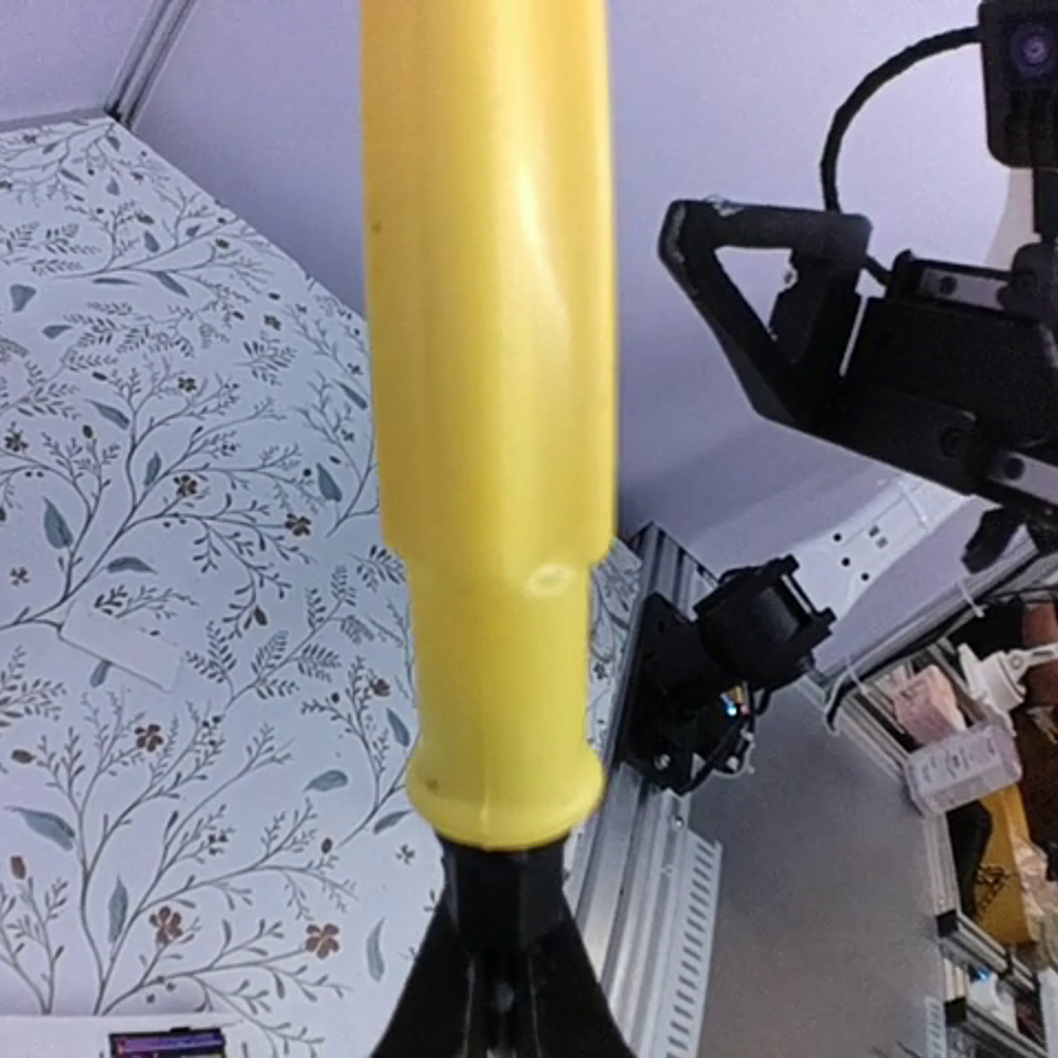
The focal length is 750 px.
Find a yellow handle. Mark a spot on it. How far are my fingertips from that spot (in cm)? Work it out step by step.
Where the fingertips would meet: at (499, 900), depth: about 9.4 cm
Yellow handle: at (486, 397), depth: about 4.9 cm
Forward = object depth - fingertip depth = 4.9 - 9.4 = -4.5 cm
Right of the fingertips: about -0.1 cm
Down from the fingertips: about -6.0 cm
Straight-line distance = sqrt(forward^2 + right^2 + down^2) = sqrt((-4.5)^2 + (-0.1)^2 + (-6.0)^2) = 7.5 cm
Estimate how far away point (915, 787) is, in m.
0.772
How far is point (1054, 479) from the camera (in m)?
0.153
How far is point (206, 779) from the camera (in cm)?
32.0
